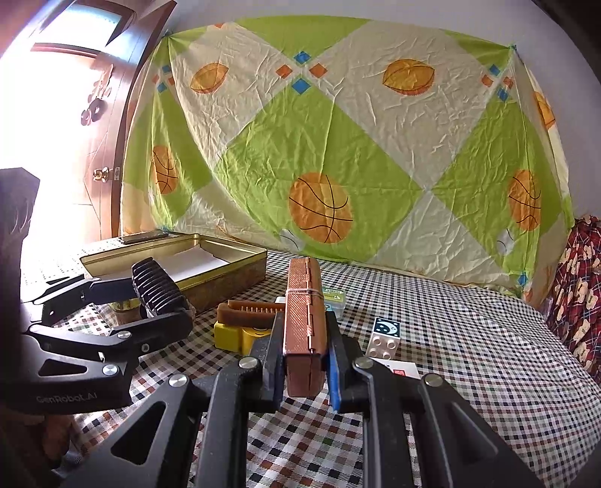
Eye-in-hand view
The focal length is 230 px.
Seen from the camera, which direction should I sweep my arm to get from the white toy brick at x=383, y=342 over to the brown comb: left or right?

left

Which way does the white toy brick at x=383, y=342 slide in the picture if it's pulled away from the brown comb, right or left?

right

